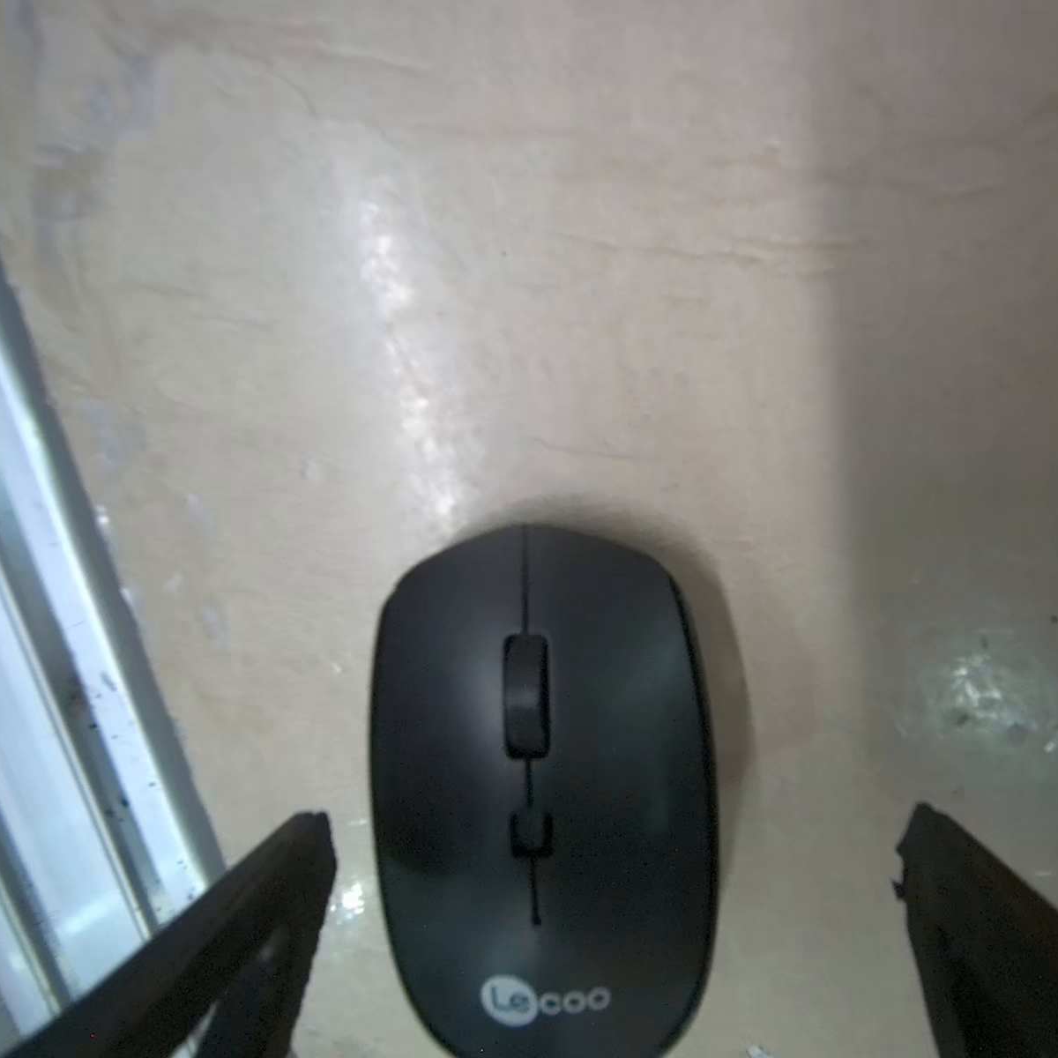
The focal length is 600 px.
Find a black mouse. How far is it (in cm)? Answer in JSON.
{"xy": [540, 778], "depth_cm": 9.5}
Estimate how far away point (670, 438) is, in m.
0.107
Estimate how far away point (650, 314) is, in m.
0.102
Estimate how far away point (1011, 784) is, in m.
0.118
